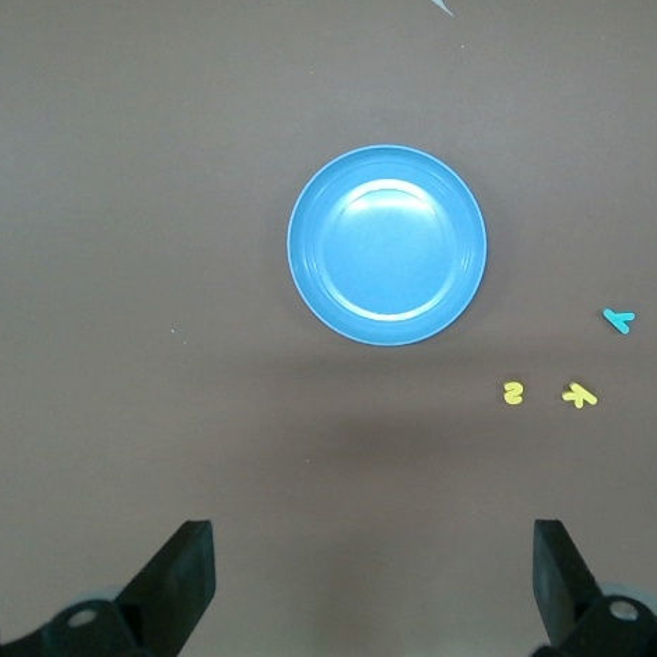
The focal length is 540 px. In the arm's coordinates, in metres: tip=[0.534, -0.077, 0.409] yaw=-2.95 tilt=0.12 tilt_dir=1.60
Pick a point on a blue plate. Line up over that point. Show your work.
Blue plate: at (385, 231)
Going straight down, the gripper lands at: (406, 307)
Offset right in the image: about -0.019 m
Offset up in the image: about 0.079 m
Image right, in the arm's axes = (cos(yaw), sin(yaw)) = (cos(-2.95), sin(-2.95)) = (-0.982, -0.190)
Image up, in the arm's axes = (-sin(yaw), cos(yaw)) = (0.190, -0.982)
Move = offset right * image right + offset up * image up = -0.019 * (-0.982, -0.190) + 0.079 * (0.190, -0.982) = (0.034, -0.074) m
Target = tip + move = (0.534, -0.077) + (0.034, -0.074) = (0.568, -0.151) m
Distance to move = sqrt(0.034^2 + (-0.074)^2) = 0.081 m
Lined up before the move (within 0.02 m)? 0.081 >= 0.02, so no
